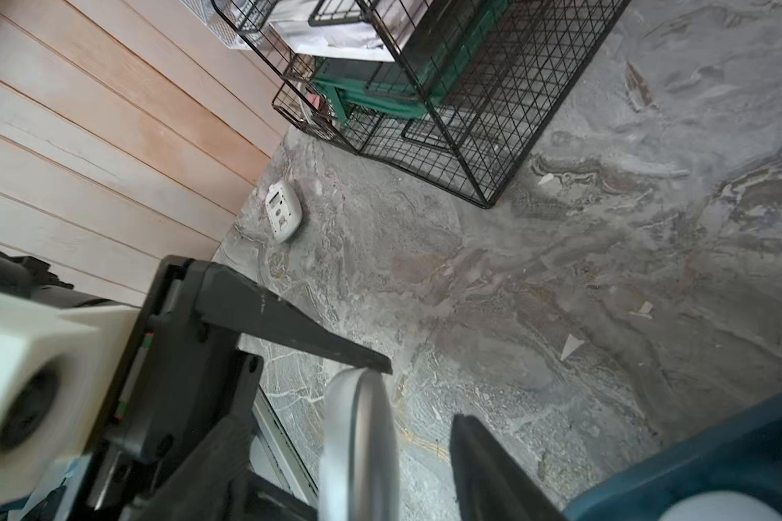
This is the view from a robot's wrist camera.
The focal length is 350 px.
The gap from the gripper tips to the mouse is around 0.7 cm.
